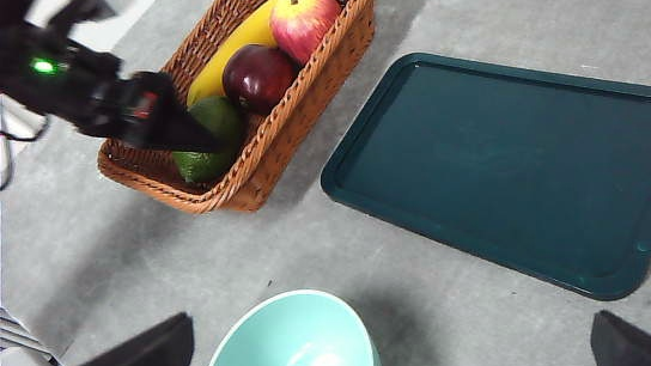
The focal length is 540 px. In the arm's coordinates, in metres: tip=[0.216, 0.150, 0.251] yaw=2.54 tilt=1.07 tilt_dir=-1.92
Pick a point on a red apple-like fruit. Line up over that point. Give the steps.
Red apple-like fruit: pixel (304, 18)
Going straight down, the gripper lands: below the image
Offset right in the image ~ -0.147 m
Offset up in the image ~ 0.372 m
Image right, in the arm's axes = (cos(yaw), sin(yaw)) = (cos(2.54), sin(2.54)) = (-0.824, 0.566)
Image up, in the arm's axes = (-sin(yaw), cos(yaw)) = (-0.566, -0.824)
Move = offset right * image right + offset up * image up = -0.147 * (-0.824, 0.566) + 0.372 * (-0.566, -0.824) = (-0.089, -0.390) m
Goal = tip + move = (0.216, 0.150) + (-0.089, -0.390) = (0.127, -0.240) m
Distance to move = sqrt((-0.089)**2 + (-0.390)**2) = 0.400 m
Already lined up (within 0.02 m)? 0.400 >= 0.02, so no
